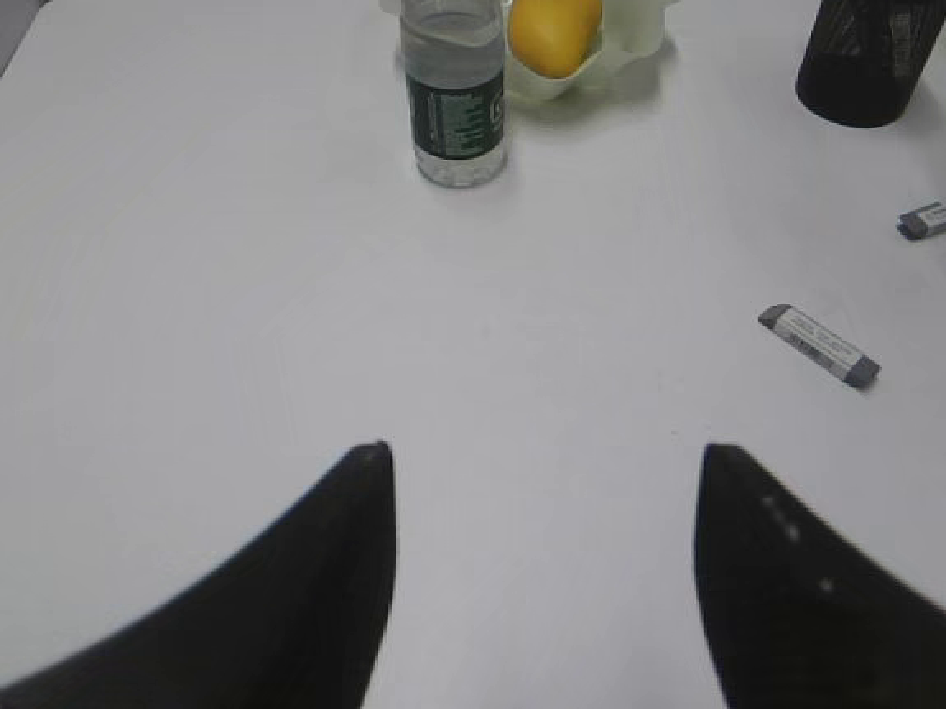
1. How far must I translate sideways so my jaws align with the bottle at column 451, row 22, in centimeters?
Left 4.4 centimeters
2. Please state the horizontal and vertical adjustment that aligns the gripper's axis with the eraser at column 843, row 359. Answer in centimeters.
Right 15.9 centimeters, then down 11.3 centimeters
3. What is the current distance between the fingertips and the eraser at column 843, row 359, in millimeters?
339 millimeters
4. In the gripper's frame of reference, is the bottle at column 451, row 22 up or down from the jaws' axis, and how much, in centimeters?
Up 4.9 centimeters
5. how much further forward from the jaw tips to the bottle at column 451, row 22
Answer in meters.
0.350 meters
